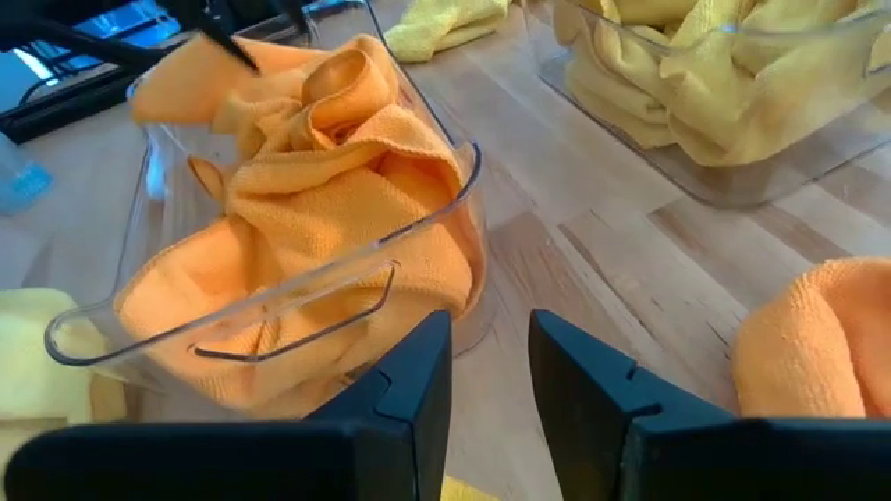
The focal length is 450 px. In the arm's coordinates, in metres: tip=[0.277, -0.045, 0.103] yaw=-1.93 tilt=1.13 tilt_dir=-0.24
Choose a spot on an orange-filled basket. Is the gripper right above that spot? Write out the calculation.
Orange-filled basket: at (279, 301)
Where the gripper would land: (537, 476)
Gap right in the image ≈ -0.072 m
Gap up in the image ≈ 0.031 m
Image right, in the arm's axes = (cos(yaw), sin(yaw)) = (cos(-1.93), sin(-1.93)) = (-0.352, -0.936)
Image up, in the arm's axes = (-sin(yaw), cos(yaw)) = (0.936, -0.352)
Move = gap right × image right + gap up × image up = -0.072 × (-0.352, -0.936) + 0.031 × (0.936, -0.352) = (0.054, 0.056) m
Goal = tip + move = (0.277, -0.045) + (0.054, 0.056) = (0.331, 0.011) m
Distance to move = √(0.054² + 0.056²) = 0.078 m
Lined up (within 0.02 m)? 0.078 ≥ 0.02, so no
